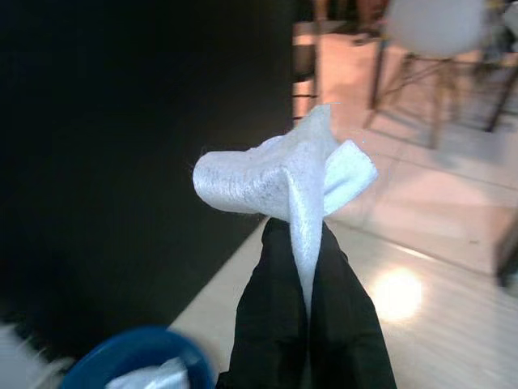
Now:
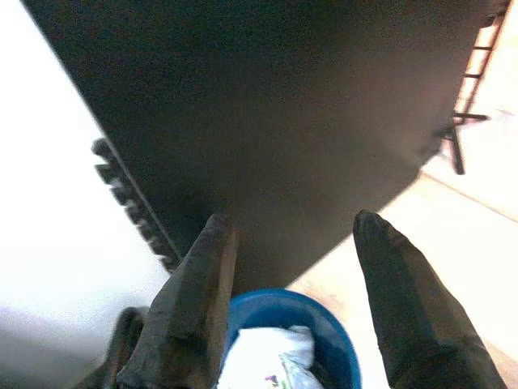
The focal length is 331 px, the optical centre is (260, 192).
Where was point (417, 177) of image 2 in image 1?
hidden
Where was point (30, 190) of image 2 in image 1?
out of view
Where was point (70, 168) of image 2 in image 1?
out of view
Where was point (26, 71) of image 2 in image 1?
out of view
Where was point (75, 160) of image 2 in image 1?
out of view
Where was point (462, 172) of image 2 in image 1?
hidden
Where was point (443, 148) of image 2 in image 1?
hidden
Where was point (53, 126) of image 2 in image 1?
out of view
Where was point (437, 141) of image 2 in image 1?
hidden
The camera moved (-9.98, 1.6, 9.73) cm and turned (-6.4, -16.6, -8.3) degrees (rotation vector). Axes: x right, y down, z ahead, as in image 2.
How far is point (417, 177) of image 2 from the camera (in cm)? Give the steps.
Match in image 1: hidden, so can't triangulate
Depth by eye: about 109.1 cm
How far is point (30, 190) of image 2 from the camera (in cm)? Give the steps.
Match in image 1: out of view, so can't triangulate
Depth by eye: about 50.5 cm
